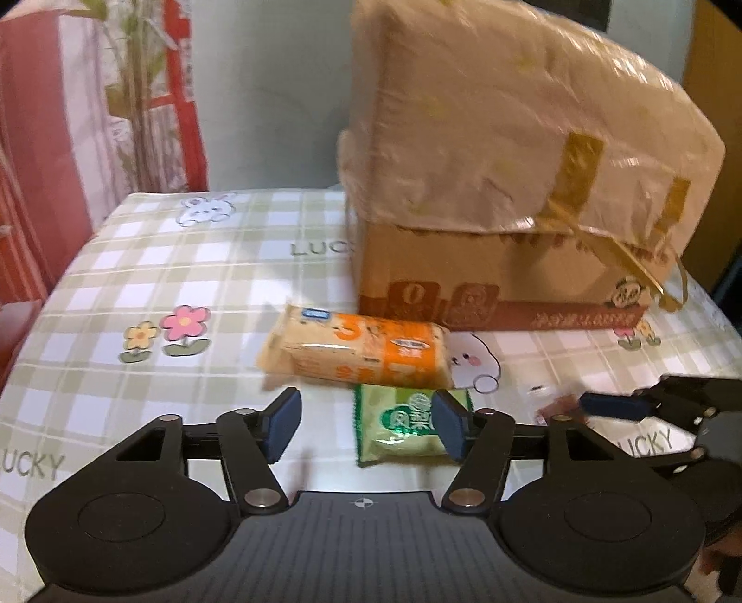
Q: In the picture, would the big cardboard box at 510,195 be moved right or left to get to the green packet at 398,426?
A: Left.
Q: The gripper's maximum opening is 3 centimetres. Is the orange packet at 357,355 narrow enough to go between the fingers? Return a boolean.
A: False
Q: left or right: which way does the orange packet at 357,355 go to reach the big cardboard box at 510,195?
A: Right.
